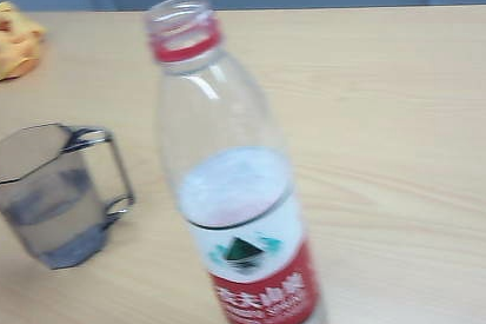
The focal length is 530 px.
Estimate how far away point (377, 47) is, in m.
0.633
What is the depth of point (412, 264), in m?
0.373
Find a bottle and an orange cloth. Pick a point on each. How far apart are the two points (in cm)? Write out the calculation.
Bottle: at (226, 164), depth ~ 24.1 cm
Orange cloth: at (1, 50), depth ~ 82.9 cm
Gap across the image ~ 41.4 cm
Depth gap = 82.9 - 24.1 = 58.8 cm
Straight-line distance = sqrt(gap across the image**2 + depth gap**2) = sqrt(41.4**2 + 58.8**2) = 71.9 cm
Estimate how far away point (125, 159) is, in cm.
57.0
